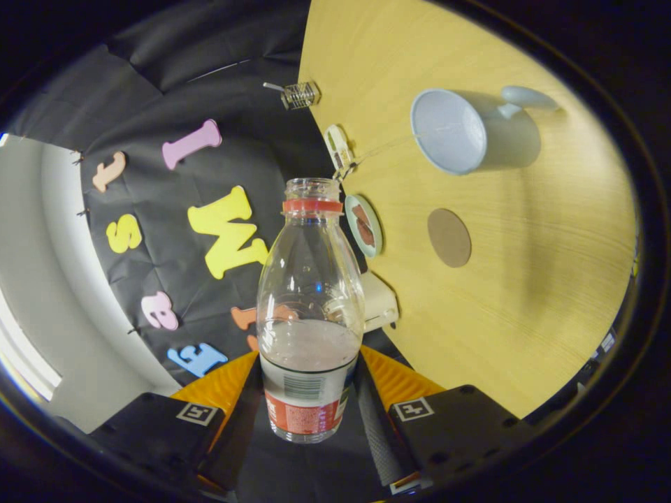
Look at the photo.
From the viewpoint of this photo, pixel 214,363 is 34 in away.
Of the two, pixel 291,345 and pixel 262,137, the one nearest the camera is pixel 291,345.
Seen from the camera, pixel 179,135 lies at a depth of 26 in.
The distance separating pixel 179,135 and pixel 196,196 is roughly 14 in.
A string stretched from pixel 262,137 to pixel 214,363 would measure 48 in.
